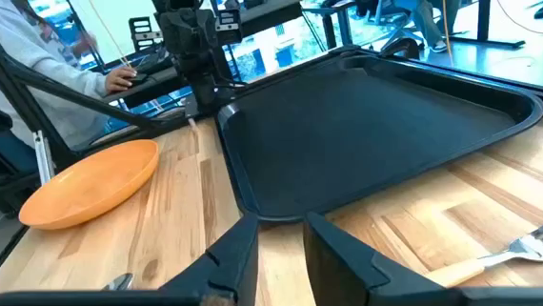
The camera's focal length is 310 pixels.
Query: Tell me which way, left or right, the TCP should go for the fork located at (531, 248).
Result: right
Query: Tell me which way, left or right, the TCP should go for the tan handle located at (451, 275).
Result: right
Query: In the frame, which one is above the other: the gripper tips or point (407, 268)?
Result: the gripper tips
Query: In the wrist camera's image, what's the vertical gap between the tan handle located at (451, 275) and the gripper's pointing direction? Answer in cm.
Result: 8 centimeters down
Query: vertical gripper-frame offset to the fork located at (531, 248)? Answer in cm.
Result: 7 centimeters down
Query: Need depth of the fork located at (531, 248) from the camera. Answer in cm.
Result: about 22 centimeters
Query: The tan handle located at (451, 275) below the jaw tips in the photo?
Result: yes
